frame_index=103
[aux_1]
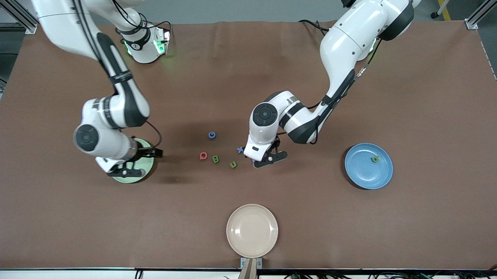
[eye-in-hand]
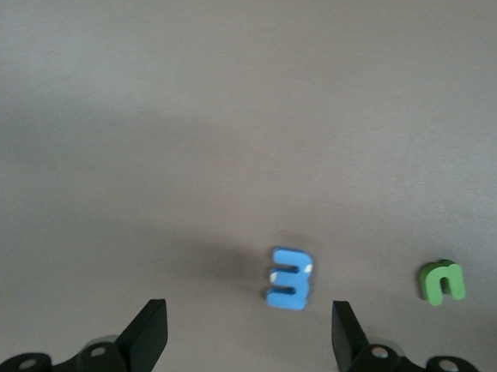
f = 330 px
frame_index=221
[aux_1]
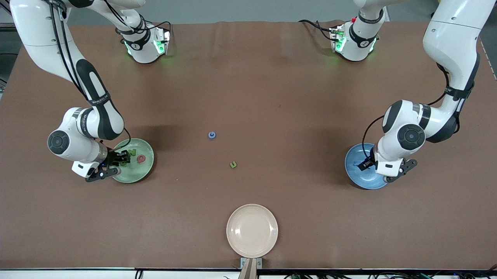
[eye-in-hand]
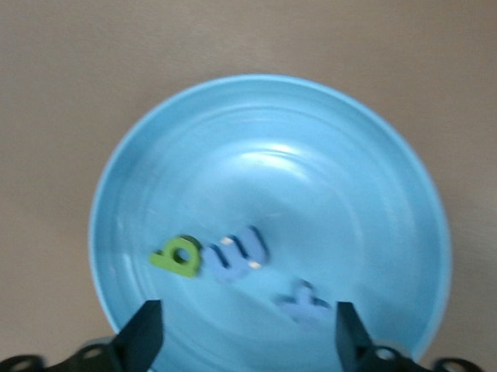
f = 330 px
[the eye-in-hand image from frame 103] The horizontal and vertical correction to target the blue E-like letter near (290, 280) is twenty-three millimetres to the right and nine millimetres up.
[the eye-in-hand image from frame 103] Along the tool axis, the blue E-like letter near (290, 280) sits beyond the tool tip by thirty-nine millimetres.
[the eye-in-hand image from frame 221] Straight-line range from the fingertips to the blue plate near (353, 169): one hundred millimetres.
